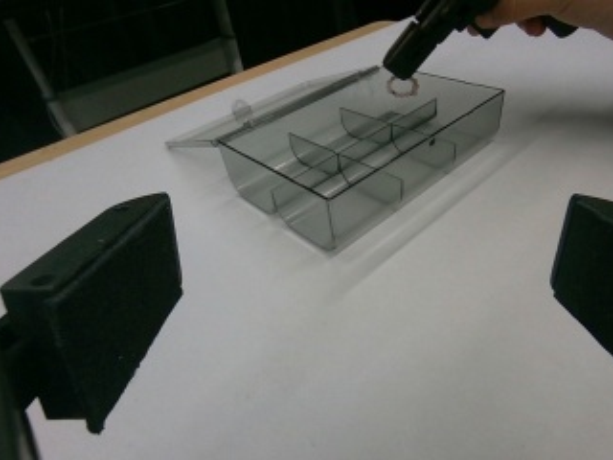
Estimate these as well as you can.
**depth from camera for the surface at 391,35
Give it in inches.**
24.8 inches.

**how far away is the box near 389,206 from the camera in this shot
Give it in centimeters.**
27.5 centimeters.

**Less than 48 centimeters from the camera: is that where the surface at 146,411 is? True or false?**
True.

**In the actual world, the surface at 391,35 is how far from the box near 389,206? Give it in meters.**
0.461 meters.

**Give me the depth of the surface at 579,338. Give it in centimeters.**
18.6 centimeters.

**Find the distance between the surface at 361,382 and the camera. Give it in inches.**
7.5 inches.

